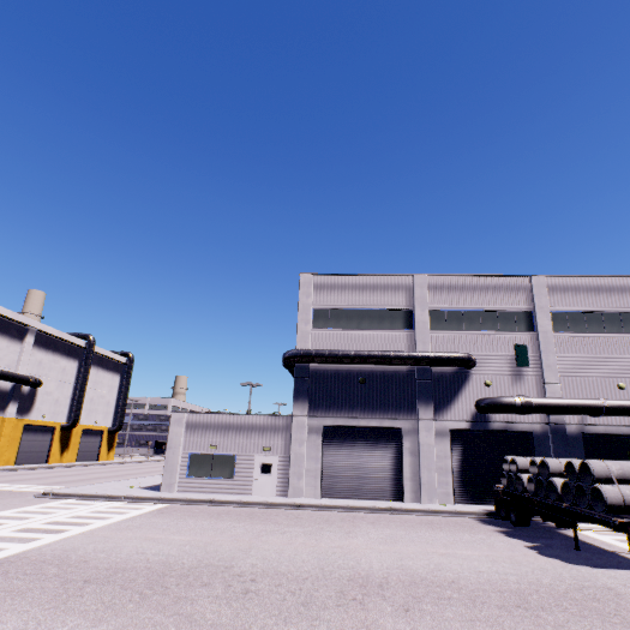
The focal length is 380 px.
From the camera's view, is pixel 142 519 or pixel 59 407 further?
pixel 59 407

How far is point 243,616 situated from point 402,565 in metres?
5.53

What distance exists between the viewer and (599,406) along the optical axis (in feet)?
72.1

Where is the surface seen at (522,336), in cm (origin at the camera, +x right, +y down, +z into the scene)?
(1387, 154, 2525)

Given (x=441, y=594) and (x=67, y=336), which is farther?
(x=67, y=336)

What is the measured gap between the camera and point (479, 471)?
22.9 metres

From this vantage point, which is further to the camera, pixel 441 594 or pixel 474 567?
pixel 474 567

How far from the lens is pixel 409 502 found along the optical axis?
22.4 meters

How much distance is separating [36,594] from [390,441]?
63.5ft

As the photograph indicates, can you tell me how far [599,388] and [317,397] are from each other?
58.8ft

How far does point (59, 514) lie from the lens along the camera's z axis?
16.9 meters

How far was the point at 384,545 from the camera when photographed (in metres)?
13.1

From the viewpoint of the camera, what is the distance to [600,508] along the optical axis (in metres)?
11.9

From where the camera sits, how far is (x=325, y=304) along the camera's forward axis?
27066 millimetres

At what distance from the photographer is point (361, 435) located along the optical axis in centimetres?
2418

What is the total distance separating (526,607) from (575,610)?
3.50 feet

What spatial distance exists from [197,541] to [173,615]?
19.9ft

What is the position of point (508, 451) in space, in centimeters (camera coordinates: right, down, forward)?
(1206, 859, 2317)

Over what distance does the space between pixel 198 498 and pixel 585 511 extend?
18.2 meters

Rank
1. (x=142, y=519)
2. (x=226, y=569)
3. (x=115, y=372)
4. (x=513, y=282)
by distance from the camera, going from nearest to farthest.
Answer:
(x=226, y=569) < (x=142, y=519) < (x=513, y=282) < (x=115, y=372)

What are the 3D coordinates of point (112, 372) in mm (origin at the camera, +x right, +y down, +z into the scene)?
(-31151, 9140, 59376)

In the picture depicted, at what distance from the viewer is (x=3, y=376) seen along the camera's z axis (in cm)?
3892

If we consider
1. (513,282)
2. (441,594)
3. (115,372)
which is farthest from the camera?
(115,372)
